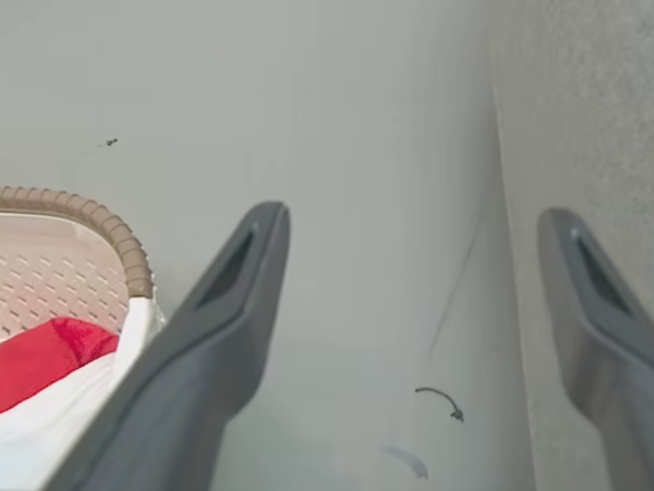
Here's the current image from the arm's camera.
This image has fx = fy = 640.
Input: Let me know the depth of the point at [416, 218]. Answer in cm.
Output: It's about 45.8 centimeters away.
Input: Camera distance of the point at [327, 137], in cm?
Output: That's 50.3 centimeters.
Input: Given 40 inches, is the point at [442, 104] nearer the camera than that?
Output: Yes.
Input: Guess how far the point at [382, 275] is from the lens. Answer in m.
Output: Its depth is about 0.442 meters.
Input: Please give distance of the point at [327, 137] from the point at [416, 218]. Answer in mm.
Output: Best guess: 103 millimeters.
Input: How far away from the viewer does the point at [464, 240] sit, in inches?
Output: It's about 17.5 inches away.
